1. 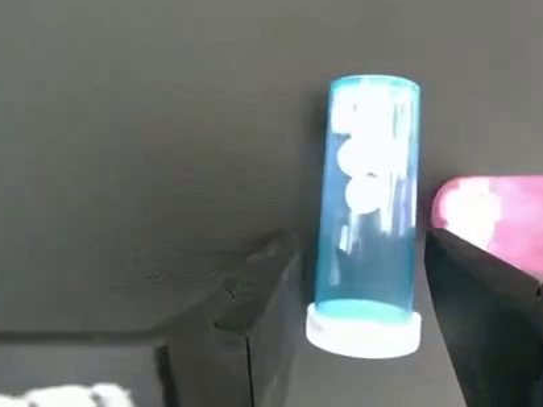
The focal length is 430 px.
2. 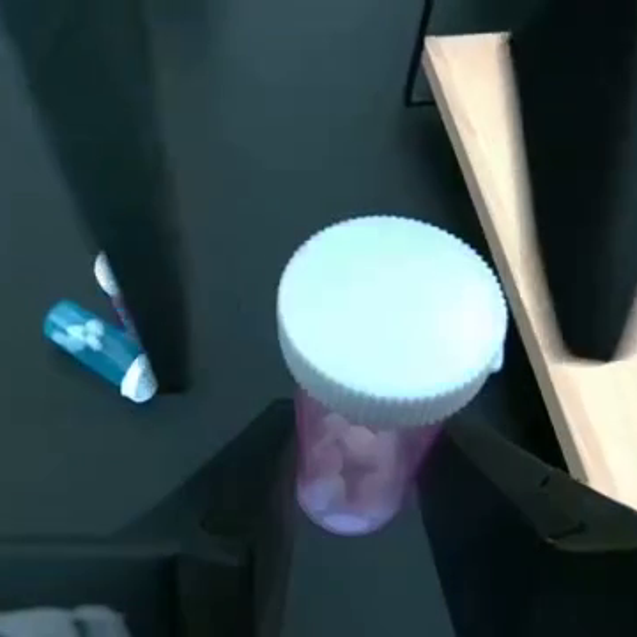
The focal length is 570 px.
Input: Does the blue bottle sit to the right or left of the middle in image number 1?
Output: right
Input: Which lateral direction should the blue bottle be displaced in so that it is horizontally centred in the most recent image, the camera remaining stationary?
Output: right
